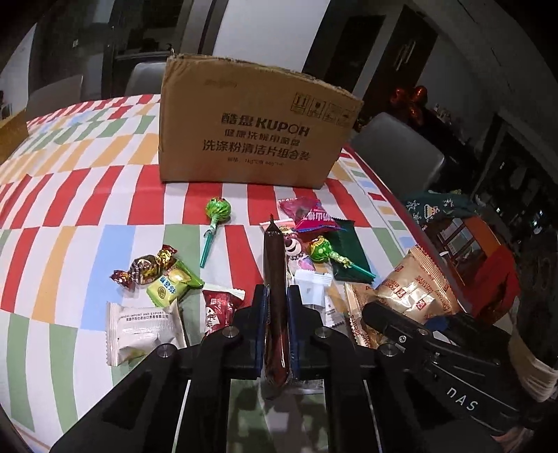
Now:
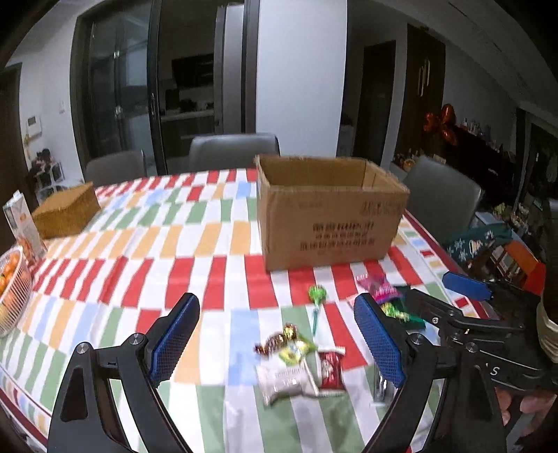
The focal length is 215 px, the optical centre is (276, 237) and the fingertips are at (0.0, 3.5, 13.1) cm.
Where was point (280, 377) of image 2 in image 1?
[131, 324]
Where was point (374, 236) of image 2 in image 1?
[309, 149]
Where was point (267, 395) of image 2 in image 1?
[115, 349]
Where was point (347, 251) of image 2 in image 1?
[269, 164]
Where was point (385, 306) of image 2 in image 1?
[317, 240]
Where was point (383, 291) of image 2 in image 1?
[313, 216]
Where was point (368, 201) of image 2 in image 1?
[303, 94]
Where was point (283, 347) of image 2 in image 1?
[153, 279]
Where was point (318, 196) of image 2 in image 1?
[231, 71]
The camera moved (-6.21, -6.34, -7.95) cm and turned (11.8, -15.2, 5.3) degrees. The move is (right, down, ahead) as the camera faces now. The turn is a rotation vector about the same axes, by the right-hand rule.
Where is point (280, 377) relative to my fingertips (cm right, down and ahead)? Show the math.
In image 1: (131, 324)
Lens distortion: too large to triangulate
Depth by eye ~ 18.9 cm
Right of the camera ~ 0.4 cm
Down from the camera ~ 14.6 cm
Offset = (right, down, depth) - fingertips = (0.4, 14.6, 18.9) - (0.0, 3.5, 13.1) = (0.4, 11.1, 5.8) cm
Between the fingers? no
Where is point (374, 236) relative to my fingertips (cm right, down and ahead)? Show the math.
In image 1: (309, 149)
Lens distortion: too large to triangulate
Depth by eye ~ 33.2 cm
Right of the camera ~ 16.4 cm
Down from the camera ~ -0.2 cm
Offset = (right, down, depth) - fingertips = (16.4, -0.2, 33.2) - (0.0, 3.5, 13.1) = (16.4, -3.7, 20.1) cm
Between the fingers? no
